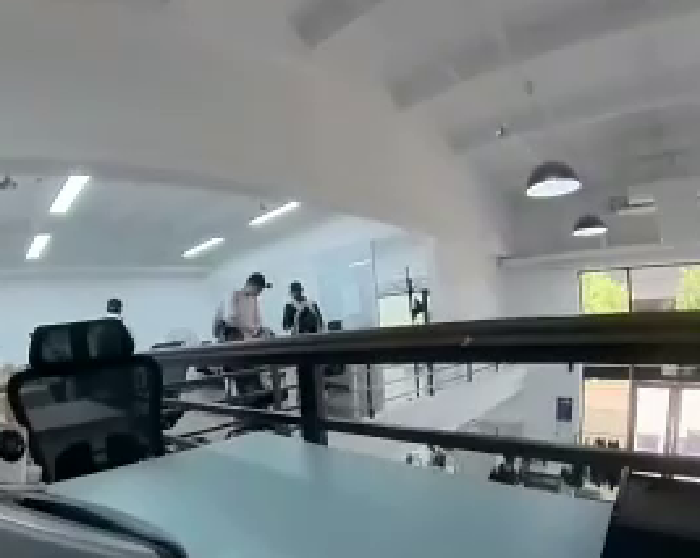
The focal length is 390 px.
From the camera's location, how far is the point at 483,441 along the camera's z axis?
778 millimetres

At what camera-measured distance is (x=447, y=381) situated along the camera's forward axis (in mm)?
5082

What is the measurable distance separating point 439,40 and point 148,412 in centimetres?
418.4

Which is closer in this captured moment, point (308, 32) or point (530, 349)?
point (530, 349)

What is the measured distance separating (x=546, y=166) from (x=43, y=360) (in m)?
4.152

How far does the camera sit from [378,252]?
5.381m

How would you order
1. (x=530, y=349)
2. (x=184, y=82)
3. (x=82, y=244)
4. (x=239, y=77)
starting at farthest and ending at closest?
1. (x=82, y=244)
2. (x=239, y=77)
3. (x=184, y=82)
4. (x=530, y=349)

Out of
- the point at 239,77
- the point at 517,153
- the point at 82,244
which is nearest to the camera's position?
the point at 239,77

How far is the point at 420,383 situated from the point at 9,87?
15.844 ft

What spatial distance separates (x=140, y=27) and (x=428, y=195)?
3491mm

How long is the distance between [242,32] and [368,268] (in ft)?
10.010

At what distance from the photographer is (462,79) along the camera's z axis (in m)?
4.201

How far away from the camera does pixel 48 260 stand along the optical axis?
4025 mm

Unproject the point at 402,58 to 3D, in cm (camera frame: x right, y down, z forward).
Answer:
(61.2, -220.7, 409.9)

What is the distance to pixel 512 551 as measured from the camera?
41.9 cm

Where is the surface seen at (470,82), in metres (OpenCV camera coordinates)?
(1.342, -2.087, 4.388)

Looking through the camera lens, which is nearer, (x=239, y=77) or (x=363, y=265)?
(x=239, y=77)

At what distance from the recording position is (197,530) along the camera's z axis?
0.453 meters

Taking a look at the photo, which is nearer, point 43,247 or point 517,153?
point 43,247

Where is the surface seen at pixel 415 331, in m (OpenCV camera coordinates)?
(0.139, 0.106, 0.862)

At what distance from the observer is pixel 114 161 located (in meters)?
2.174

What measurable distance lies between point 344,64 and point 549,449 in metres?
4.111

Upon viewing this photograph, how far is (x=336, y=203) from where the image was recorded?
372.6 cm
